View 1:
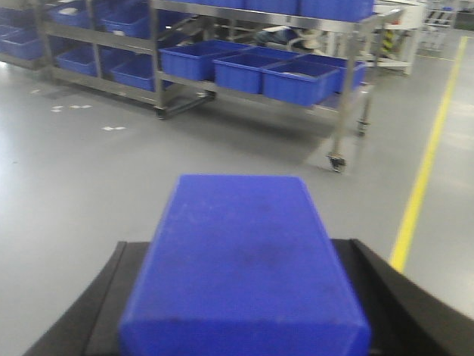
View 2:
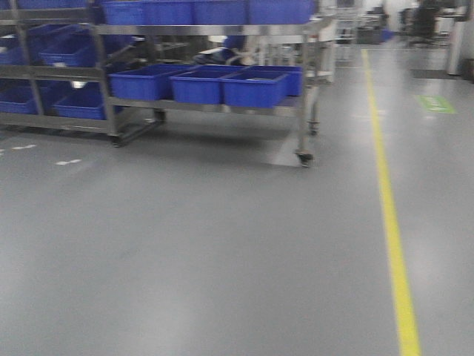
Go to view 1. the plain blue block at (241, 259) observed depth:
0.09 m
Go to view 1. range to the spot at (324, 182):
2.13 m
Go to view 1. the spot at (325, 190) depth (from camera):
2.06 m
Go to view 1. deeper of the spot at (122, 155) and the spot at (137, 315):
The spot at (122, 155)
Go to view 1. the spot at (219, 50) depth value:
2.88 m
